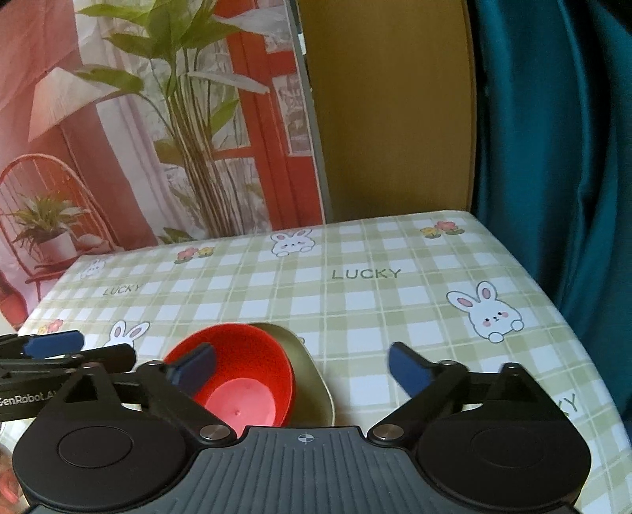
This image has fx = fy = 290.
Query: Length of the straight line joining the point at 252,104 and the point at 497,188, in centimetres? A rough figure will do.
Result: Roughly 47 centimetres.
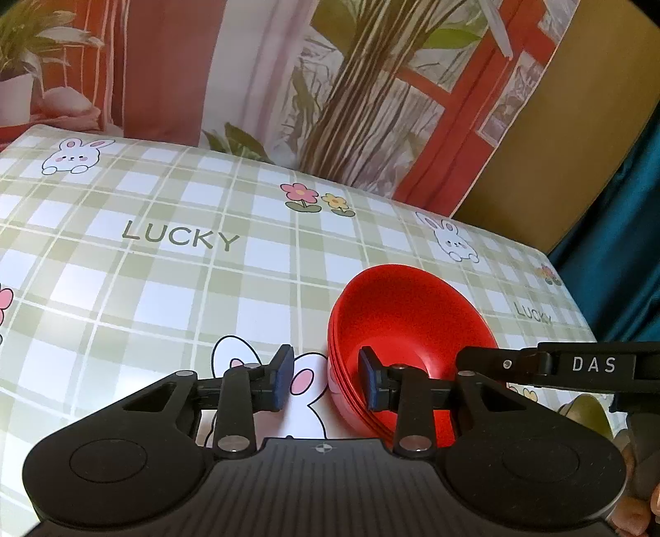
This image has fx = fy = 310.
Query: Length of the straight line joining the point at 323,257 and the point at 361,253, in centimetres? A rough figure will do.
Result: Roughly 4 centimetres.
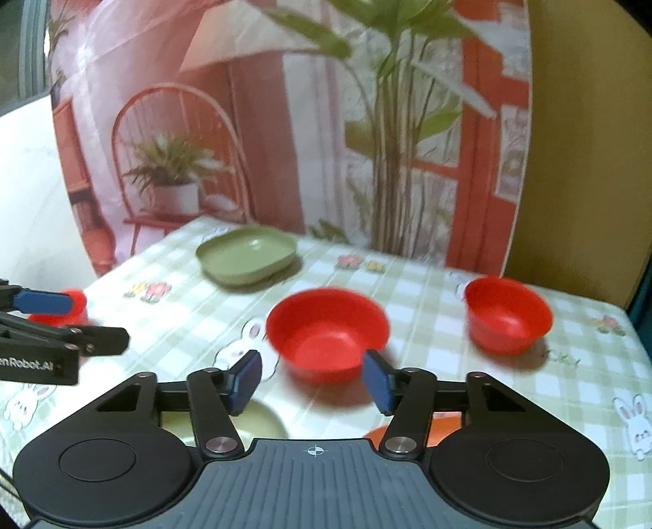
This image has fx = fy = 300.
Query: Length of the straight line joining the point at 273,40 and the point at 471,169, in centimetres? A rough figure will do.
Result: Roughly 39 centimetres.
